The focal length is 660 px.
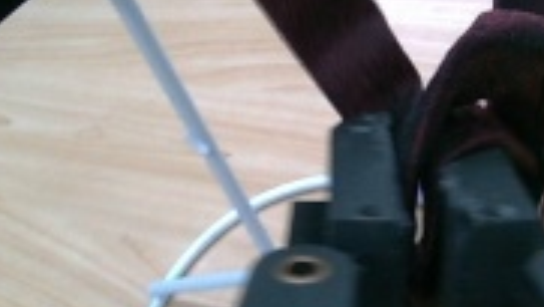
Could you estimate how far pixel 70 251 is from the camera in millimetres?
321

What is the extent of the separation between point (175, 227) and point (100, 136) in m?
0.103

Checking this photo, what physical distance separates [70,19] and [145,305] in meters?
0.302

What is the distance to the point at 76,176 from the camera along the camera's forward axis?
1.189 ft

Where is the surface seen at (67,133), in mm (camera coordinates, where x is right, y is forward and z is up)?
(-117, 397, 12)

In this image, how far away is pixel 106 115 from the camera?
0.395 m

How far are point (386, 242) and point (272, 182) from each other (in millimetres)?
225

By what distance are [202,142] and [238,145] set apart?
134mm

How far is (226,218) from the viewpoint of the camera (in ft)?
0.952

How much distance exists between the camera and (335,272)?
6.9 cm

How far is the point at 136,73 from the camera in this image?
41.5 cm

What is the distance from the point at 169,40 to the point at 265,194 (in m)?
0.177

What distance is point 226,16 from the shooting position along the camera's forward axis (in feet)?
1.392

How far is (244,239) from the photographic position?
0.928 ft

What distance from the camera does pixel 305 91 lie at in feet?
1.106

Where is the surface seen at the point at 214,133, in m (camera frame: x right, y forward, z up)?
(-0.028, 0.342, 0.010)

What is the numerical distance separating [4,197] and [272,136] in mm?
157

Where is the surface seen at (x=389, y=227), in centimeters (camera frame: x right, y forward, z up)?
(1.4, 7.5, -0.9)
